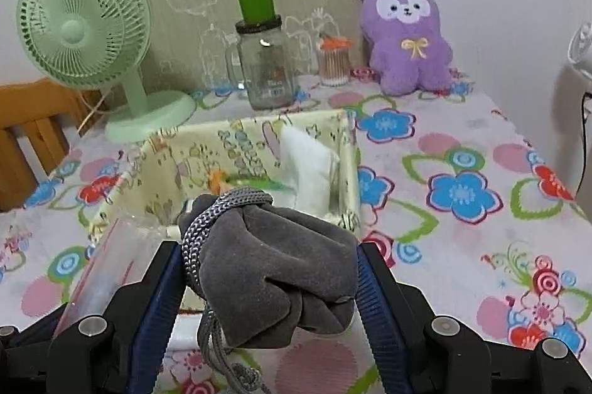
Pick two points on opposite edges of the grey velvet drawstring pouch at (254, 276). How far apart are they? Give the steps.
True size ≈ 4.4 cm
Edge pixels: (198, 276), (356, 276)
Apparent size = 356 − 198 = 158 px
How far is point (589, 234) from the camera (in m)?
0.27
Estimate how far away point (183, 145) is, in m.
0.39
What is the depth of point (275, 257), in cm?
9.8
